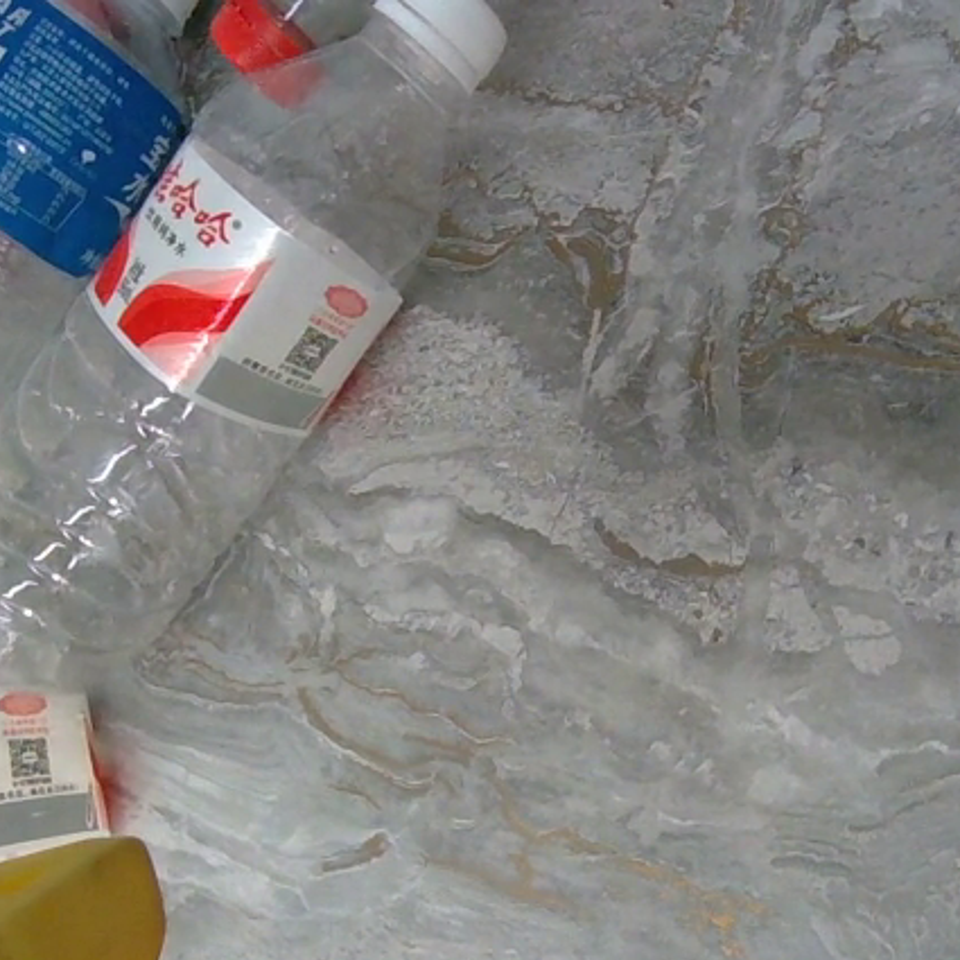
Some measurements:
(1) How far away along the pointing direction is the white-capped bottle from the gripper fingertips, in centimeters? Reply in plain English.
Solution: 14.6cm in the pointing direction.
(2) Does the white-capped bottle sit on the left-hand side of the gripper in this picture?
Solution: yes
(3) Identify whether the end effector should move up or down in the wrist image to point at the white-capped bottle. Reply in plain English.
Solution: Shift up.
